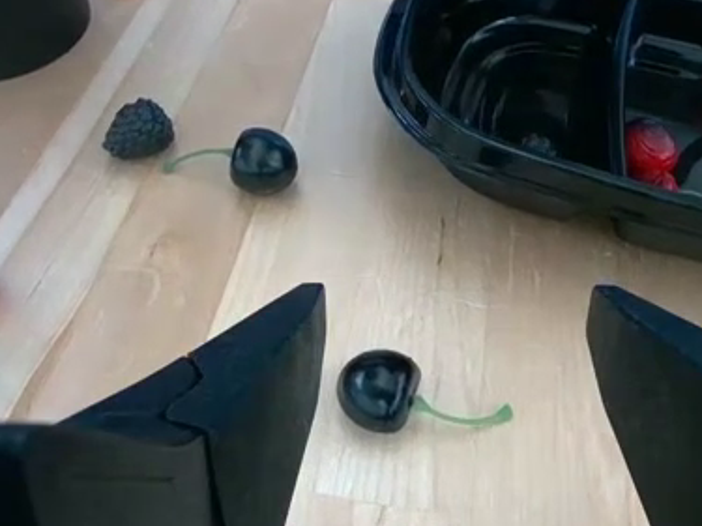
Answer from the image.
Q: Listing the blackberry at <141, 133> and the dark cherry at <261, 154> by position from left to right, someone accidentally reversed the order. Which ended up first, the blackberry or the dark cherry at <261, 154>?
A: the dark cherry
Q: Counting pixel columns from the left edge, does the dark cherry at <261, 154> sit in a higher-numbered column than the blackberry?
A: yes
